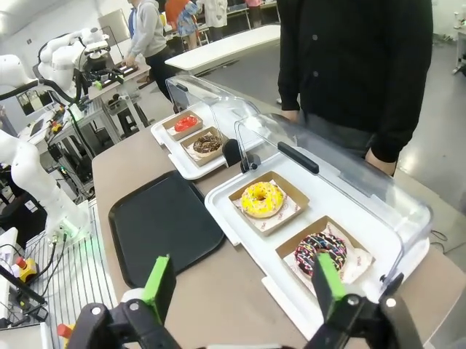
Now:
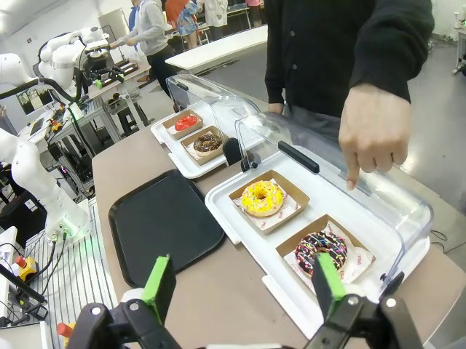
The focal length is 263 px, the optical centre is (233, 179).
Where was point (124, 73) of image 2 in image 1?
[124, 74]
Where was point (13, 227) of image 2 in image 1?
[13, 228]
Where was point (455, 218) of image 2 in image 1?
[455, 218]
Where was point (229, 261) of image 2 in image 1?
[229, 262]
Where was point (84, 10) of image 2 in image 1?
[83, 11]
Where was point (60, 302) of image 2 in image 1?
[60, 304]
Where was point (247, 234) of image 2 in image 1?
[247, 235]
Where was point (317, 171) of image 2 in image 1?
[316, 172]
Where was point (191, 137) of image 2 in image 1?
[190, 138]
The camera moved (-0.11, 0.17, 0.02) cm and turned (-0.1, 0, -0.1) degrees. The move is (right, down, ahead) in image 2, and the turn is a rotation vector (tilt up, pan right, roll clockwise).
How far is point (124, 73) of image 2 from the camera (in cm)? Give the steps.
Match in image 1: (124, 74)
Lens distortion: too large to triangulate
Estimated depth ≈ 209.7 cm
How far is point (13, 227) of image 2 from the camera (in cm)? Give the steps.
Match in image 1: (13, 228)
Lens distortion: too large to triangulate
Estimated depth ≈ 84.2 cm
